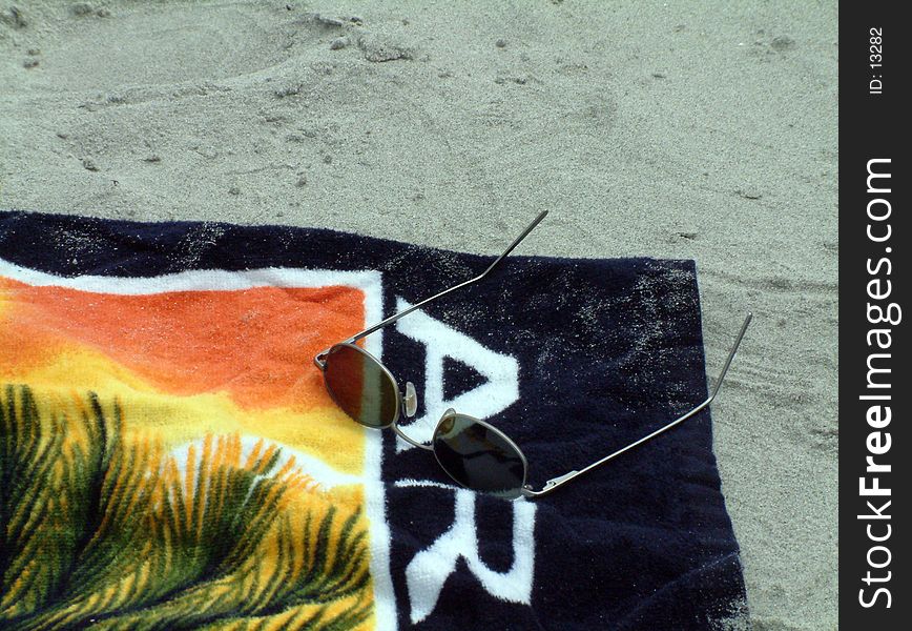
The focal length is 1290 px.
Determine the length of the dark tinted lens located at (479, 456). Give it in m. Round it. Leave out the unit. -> 0.05
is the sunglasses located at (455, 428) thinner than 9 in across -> Yes
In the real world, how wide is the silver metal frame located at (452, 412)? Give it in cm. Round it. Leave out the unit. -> 13
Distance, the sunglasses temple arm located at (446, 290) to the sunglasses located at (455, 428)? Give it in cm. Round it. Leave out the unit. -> 10
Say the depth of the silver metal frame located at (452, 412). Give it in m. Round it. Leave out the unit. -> 0.59
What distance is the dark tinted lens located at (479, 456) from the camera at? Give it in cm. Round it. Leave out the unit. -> 58
